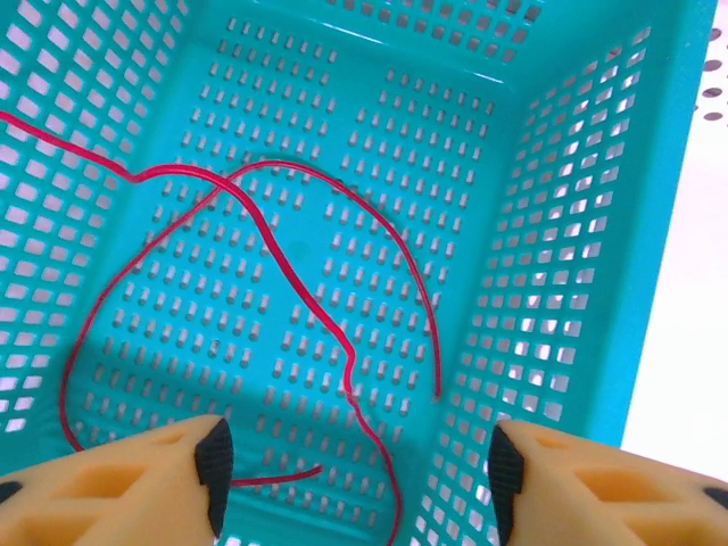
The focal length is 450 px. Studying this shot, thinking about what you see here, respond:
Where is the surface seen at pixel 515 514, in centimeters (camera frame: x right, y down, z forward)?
(2.9, 4.3, 8.0)

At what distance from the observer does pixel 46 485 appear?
64 mm

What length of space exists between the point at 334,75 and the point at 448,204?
0.330 feet

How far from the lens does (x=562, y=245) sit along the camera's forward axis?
0.189 metres

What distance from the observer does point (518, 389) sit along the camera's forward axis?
186 millimetres

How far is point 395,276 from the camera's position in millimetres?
251

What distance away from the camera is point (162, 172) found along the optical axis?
246 mm

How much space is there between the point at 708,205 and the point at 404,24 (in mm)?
209

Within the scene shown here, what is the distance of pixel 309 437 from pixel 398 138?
0.175 meters

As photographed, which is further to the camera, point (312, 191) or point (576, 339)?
point (312, 191)

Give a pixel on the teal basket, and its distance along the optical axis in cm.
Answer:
(569, 284), 17.7 cm

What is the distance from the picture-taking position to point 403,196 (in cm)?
25.6

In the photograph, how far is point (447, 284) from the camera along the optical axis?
0.826 feet

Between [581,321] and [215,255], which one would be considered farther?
[215,255]

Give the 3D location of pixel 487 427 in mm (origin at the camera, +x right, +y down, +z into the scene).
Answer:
(58, 66, 197)

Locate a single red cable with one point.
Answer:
(307, 298)

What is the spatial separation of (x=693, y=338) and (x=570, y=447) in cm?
23.9

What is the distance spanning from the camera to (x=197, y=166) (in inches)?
9.82
